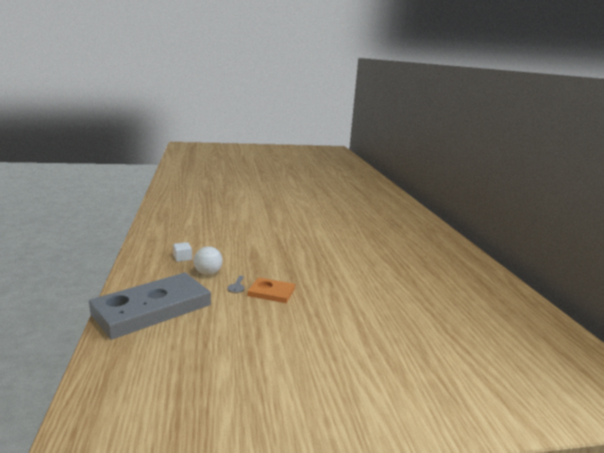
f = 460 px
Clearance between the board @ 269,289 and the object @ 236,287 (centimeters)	1.1
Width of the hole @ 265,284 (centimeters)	2.4
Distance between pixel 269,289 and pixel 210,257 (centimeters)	10.9
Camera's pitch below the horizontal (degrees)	21
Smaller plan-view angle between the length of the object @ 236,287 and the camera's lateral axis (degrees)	86
